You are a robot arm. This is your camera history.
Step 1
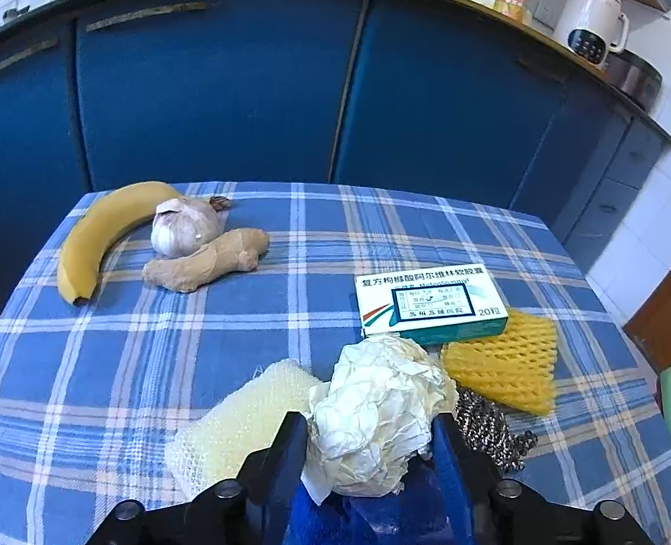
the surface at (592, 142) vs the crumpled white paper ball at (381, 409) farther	the surface at (592, 142)
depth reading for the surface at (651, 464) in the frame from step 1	15 centimetres
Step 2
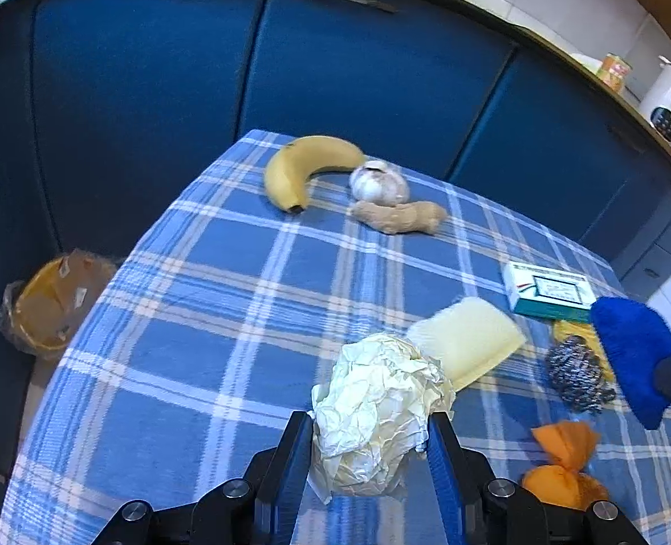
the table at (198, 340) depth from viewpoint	18 centimetres
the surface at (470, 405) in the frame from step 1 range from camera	14 centimetres
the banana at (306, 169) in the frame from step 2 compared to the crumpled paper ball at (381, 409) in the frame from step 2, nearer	the crumpled paper ball
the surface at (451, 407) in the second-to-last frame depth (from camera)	12 centimetres
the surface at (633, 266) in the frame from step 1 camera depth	105 centimetres
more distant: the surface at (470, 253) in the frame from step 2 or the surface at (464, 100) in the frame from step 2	the surface at (464, 100) in the frame from step 2
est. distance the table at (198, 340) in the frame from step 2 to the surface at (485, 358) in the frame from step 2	17 centimetres
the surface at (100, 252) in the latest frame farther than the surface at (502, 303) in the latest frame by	33 centimetres
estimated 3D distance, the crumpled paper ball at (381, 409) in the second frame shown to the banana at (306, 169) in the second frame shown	25 centimetres
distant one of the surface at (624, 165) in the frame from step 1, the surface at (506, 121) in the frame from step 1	the surface at (624, 165) in the frame from step 1
